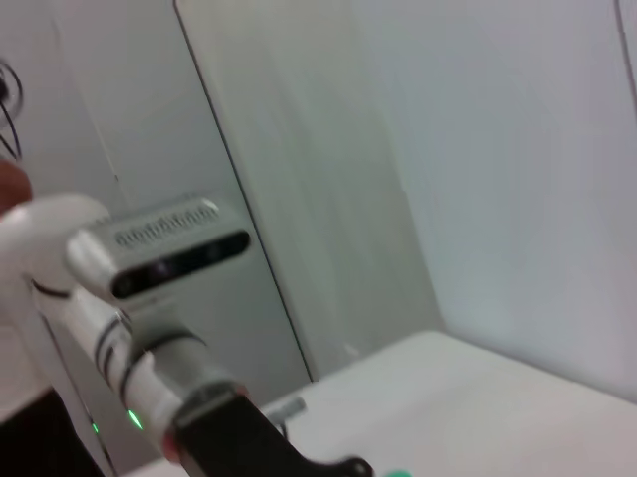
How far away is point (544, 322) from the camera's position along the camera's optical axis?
25.77 inches

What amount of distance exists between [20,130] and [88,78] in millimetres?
229

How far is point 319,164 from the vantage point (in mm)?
1259

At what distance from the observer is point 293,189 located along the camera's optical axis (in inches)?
55.89

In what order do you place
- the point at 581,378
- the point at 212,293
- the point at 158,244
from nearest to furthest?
the point at 158,244, the point at 581,378, the point at 212,293

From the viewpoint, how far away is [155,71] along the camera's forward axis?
5.433 ft

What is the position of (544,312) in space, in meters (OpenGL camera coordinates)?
(0.235, -0.077, -0.648)

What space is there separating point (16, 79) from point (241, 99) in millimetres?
618

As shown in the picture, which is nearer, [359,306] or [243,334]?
[359,306]

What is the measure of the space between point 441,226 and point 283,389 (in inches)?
47.45

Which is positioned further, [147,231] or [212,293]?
[212,293]

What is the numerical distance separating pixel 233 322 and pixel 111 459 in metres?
0.56

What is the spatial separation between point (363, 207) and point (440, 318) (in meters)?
0.36

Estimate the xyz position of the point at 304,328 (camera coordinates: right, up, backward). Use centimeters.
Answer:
(-6.0, -25.2, -172.5)

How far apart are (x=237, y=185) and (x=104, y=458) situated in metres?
0.92

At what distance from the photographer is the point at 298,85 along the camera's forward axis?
1219mm

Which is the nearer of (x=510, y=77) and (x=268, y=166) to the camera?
(x=510, y=77)

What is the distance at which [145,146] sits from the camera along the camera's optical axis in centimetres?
168.0

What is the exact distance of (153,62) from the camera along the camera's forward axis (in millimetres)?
1653

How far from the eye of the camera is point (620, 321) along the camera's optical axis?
21.74 inches

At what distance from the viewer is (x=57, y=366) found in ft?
5.83

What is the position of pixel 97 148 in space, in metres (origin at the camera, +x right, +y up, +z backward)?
(-0.624, 0.253, -1.662)

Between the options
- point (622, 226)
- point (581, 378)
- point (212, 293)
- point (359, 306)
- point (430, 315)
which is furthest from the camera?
point (212, 293)
